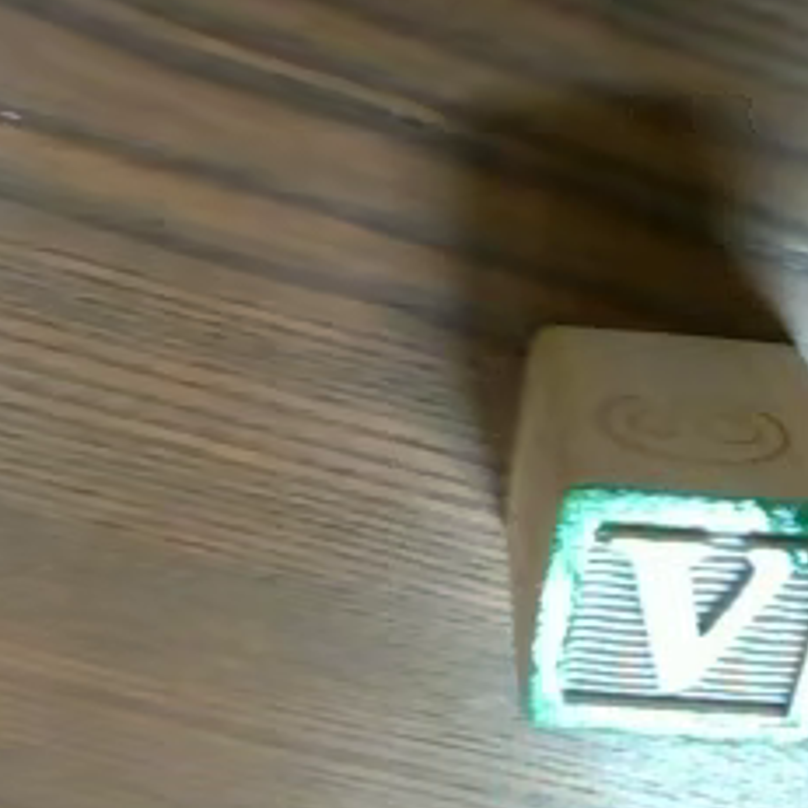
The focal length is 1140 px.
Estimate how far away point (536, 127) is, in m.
0.115
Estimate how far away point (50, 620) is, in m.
0.148
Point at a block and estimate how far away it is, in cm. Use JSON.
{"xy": [694, 505], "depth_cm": 9.8}
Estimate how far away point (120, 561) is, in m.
0.142
